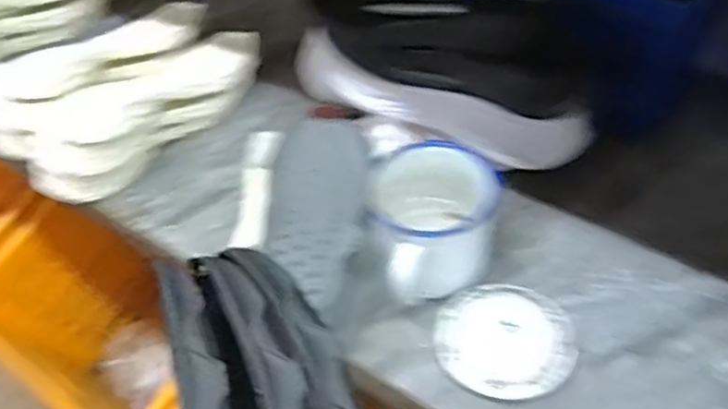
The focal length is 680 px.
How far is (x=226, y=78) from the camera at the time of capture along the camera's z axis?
751mm

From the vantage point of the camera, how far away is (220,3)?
0.967 metres

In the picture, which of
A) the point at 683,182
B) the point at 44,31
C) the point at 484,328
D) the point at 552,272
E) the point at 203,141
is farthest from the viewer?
the point at 44,31

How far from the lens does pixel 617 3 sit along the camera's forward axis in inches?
22.60

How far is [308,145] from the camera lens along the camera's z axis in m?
0.711

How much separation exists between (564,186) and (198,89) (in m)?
0.392

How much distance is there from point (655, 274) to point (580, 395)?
151 mm

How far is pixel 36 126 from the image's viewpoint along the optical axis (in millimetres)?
720

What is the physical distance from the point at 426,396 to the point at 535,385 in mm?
86

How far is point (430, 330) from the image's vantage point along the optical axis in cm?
56.5

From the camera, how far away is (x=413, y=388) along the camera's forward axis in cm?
54.1

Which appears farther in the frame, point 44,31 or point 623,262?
point 44,31

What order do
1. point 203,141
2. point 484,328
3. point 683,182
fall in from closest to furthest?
point 484,328 < point 683,182 < point 203,141

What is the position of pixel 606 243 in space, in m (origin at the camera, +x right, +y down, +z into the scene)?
(0.229, 0.037, 0.627)

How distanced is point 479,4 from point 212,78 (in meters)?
0.302

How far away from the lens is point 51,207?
129.3 cm

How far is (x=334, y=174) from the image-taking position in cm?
68.0

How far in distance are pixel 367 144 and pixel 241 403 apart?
458 millimetres

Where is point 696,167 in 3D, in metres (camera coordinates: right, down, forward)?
(0.346, -0.038, 0.686)

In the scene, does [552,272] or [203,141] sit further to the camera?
[203,141]

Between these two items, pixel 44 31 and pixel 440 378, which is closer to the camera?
pixel 440 378

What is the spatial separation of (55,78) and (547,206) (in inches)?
20.54

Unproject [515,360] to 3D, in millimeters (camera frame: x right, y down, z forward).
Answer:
(119, 122, 522)
